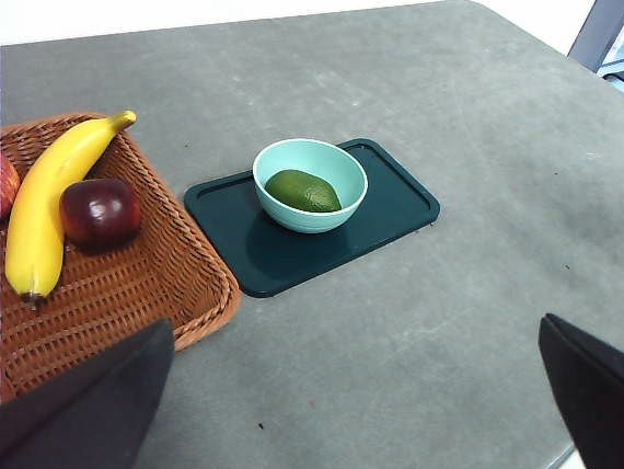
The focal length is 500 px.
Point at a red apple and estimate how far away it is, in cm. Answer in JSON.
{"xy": [101, 209], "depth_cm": 42.2}
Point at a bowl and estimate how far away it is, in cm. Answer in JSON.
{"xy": [312, 156], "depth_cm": 56.4}
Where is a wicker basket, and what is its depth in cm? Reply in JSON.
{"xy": [169, 273], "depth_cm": 44.2}
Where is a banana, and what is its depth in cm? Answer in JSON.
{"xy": [35, 229], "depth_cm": 41.1}
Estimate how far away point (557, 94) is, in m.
0.901
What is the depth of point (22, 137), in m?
0.476
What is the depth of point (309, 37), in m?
0.865
